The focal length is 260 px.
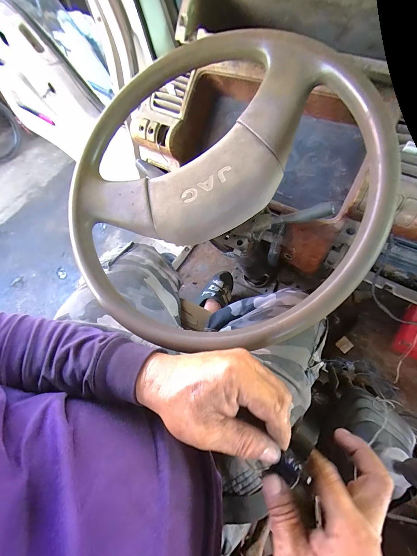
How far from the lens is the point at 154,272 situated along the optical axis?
1.893ft

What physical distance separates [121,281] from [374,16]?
1.923ft

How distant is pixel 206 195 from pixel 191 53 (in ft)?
0.676

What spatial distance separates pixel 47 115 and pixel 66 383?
3.618 ft

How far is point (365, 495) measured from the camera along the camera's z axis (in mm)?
216

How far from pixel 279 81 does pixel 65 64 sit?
746 millimetres

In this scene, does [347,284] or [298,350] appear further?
[298,350]

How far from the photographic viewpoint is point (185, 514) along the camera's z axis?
21.6cm

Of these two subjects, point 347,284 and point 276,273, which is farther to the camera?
point 276,273

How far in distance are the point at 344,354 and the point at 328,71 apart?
2.582ft

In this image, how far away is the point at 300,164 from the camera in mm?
533

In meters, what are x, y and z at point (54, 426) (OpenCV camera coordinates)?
(-0.128, 0.123, 0.217)

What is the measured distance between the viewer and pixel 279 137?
0.350 meters

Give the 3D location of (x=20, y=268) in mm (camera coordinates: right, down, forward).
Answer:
(-1237, -64, 1715)

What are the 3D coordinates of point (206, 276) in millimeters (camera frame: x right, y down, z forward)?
(-10, -8, 1070)

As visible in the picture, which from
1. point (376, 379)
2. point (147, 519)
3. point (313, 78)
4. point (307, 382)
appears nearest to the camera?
point (147, 519)

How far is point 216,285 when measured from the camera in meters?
0.926

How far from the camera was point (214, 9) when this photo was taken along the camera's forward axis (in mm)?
447

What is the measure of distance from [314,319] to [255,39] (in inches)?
14.77

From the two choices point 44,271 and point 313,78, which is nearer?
point 313,78

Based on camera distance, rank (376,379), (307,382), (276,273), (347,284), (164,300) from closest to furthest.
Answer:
1. (347,284)
2. (307,382)
3. (164,300)
4. (376,379)
5. (276,273)

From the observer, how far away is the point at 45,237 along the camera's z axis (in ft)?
6.043

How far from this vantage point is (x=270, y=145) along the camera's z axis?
353 mm
